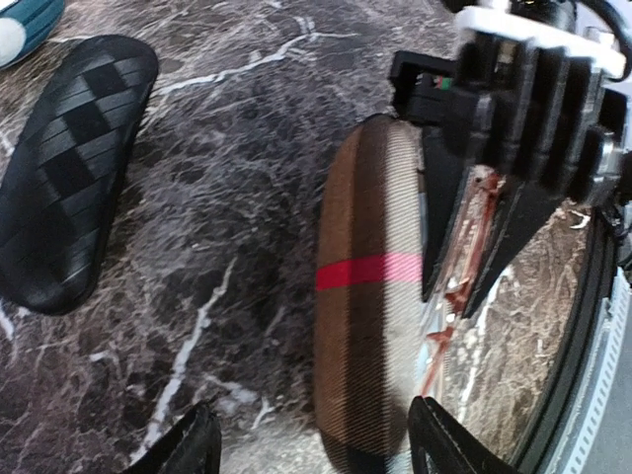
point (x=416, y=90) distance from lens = 11.8cm
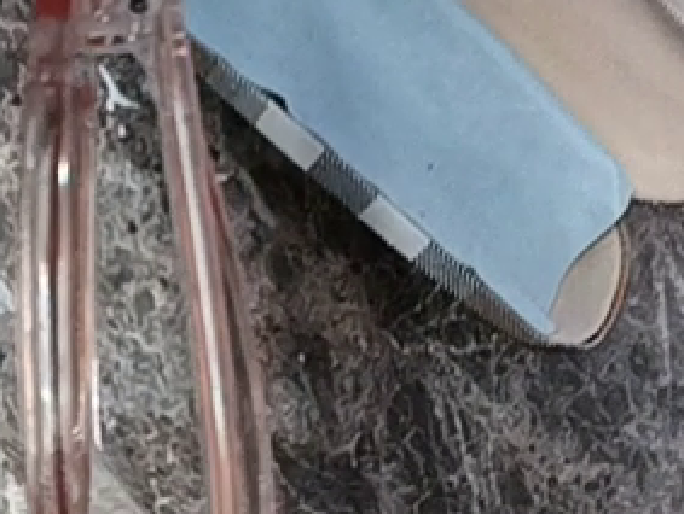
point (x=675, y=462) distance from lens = 24.0cm
